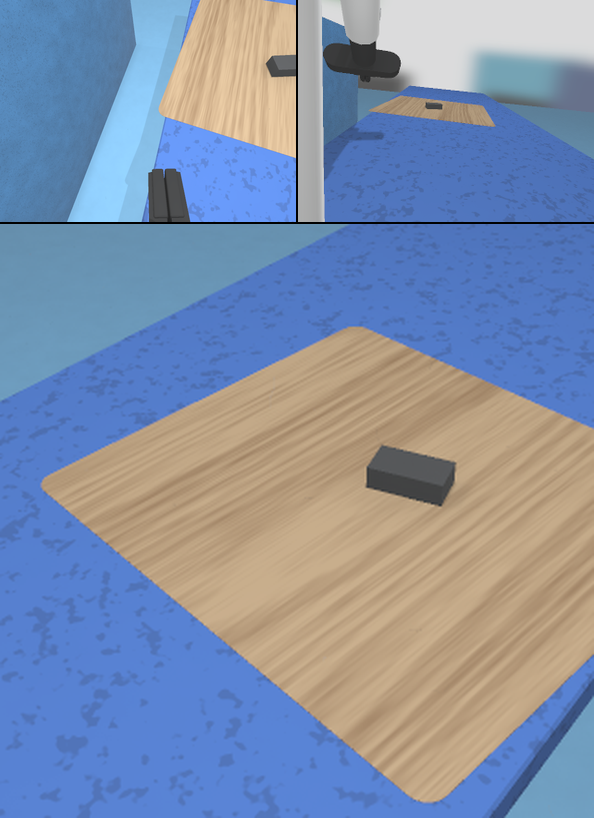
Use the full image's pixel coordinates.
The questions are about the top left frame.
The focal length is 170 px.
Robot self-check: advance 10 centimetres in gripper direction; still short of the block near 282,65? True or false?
true
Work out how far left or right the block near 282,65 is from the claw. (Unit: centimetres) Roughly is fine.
20 centimetres to the right
